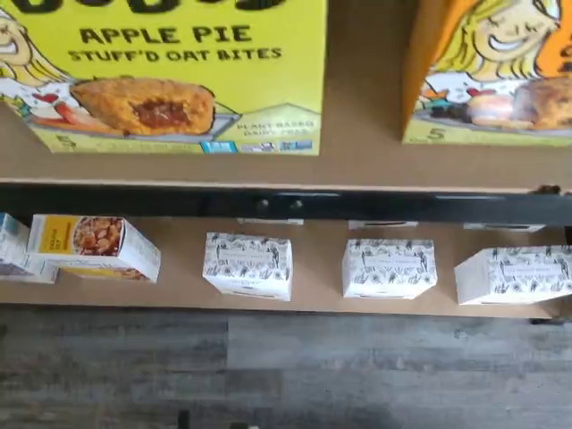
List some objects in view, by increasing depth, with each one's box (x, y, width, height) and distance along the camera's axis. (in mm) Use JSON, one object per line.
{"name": "yellow oat bites box", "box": [0, 0, 327, 156], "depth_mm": 234}
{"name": "yellow oat bites box", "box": [403, 0, 169, 146], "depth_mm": 235}
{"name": "white patterned box", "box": [455, 246, 117, 59], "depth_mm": 753}
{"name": "white patterned box", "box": [342, 240, 95, 59], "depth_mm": 767}
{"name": "white and yellow box", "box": [28, 214, 133, 68], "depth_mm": 771}
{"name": "white patterned box", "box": [203, 232, 90, 69], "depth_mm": 772}
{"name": "white and yellow box", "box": [0, 213, 58, 70], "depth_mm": 839}

